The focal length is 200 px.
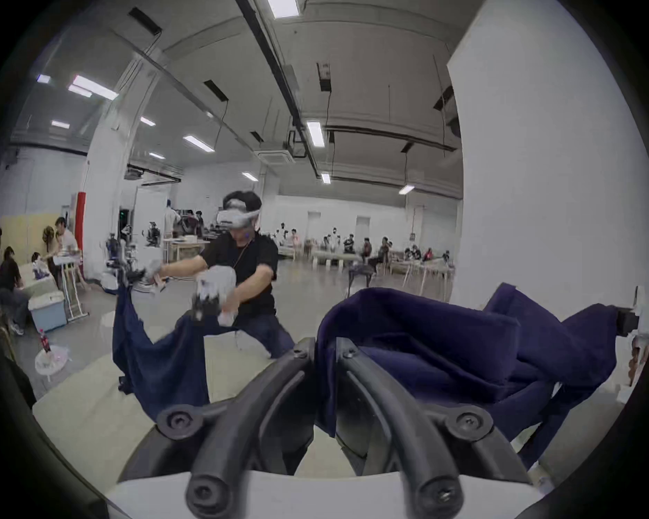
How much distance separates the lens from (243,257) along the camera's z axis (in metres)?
1.39

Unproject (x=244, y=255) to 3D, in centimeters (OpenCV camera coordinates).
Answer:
(-59.2, -3.1, 139.1)

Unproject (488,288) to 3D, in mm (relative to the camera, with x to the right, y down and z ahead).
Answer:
(1021, 179, 946)

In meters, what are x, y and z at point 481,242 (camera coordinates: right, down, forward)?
(1.058, -0.117, 1.053)

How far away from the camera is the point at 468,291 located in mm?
1149

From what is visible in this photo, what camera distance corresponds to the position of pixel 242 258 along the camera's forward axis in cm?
138.7

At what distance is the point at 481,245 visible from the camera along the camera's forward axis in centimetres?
105.5

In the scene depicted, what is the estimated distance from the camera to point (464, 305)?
45.95 inches

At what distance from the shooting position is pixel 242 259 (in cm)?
138.6

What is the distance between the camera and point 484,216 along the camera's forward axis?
40.52 inches

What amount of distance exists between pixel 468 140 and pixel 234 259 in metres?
2.10

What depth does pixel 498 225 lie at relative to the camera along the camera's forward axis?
889mm

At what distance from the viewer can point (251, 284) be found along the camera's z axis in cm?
115.8

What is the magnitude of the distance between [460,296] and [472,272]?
21.8cm
